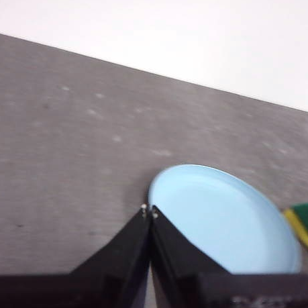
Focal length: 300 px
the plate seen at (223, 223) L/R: right
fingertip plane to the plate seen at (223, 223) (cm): 24.6
